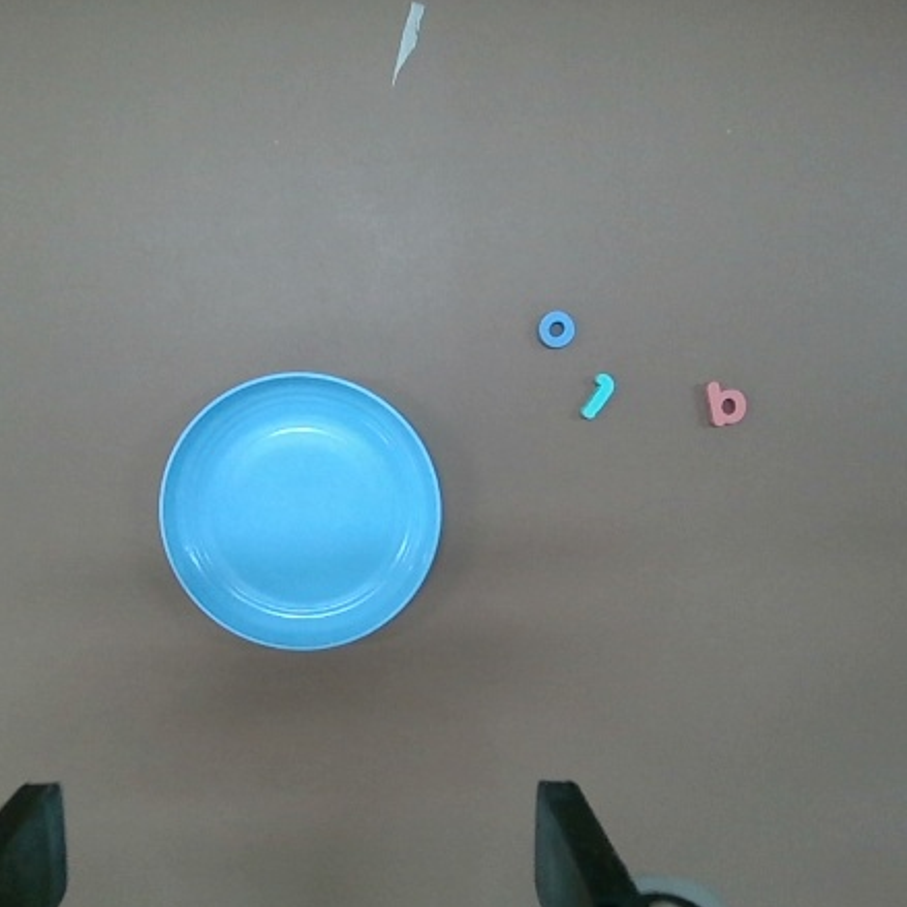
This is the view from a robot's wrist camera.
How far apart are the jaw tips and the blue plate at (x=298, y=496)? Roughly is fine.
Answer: 422 millimeters
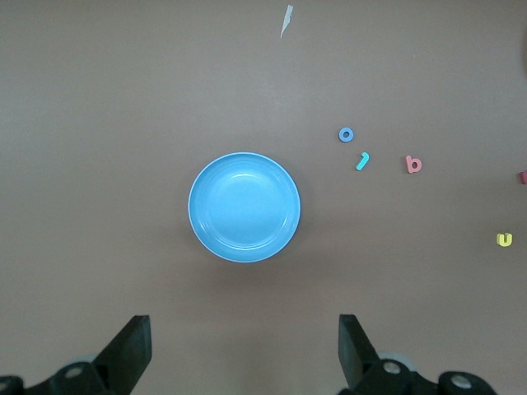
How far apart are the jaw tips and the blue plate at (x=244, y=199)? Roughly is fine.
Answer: 423 millimeters
